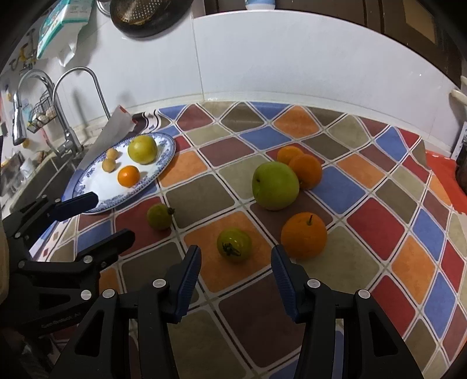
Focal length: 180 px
> If this photo were mirrored side-to-side, on which side of centre would the blue-and-white plate at (99, 182) be: right or left?
(A) right
(B) left
A
> Would a gripper entering from the right border of the photo reach the blue-and-white plate at (99, 182) sooner than one entering from the left border?
(A) no
(B) yes
A
